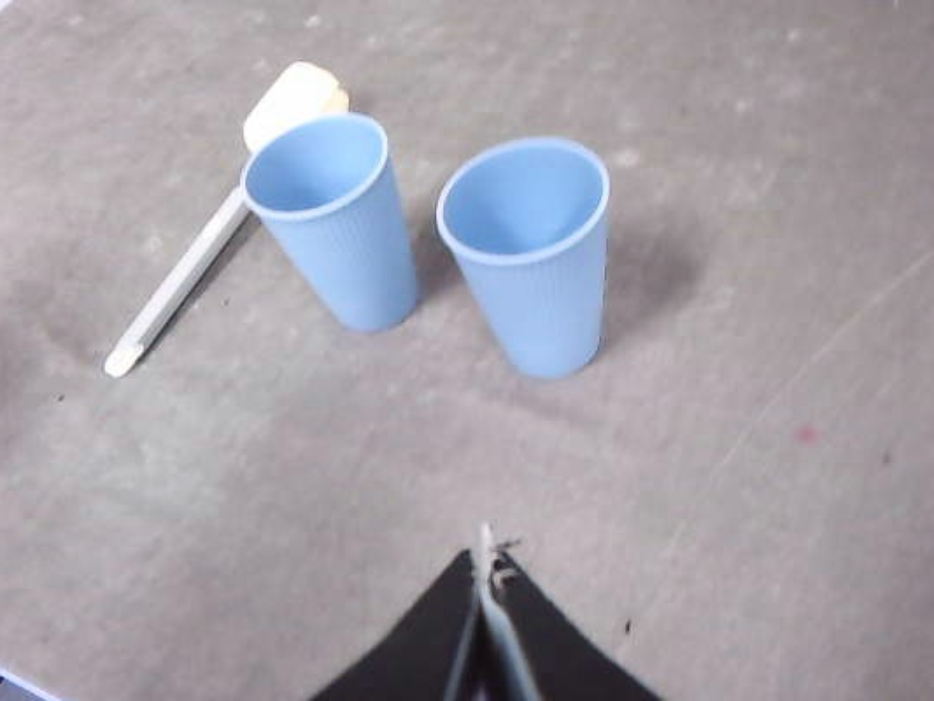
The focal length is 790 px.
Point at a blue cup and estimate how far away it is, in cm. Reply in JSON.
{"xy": [321, 188], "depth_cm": 46.4}
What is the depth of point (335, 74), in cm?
66.4
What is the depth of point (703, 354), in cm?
43.0
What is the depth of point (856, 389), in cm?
39.9
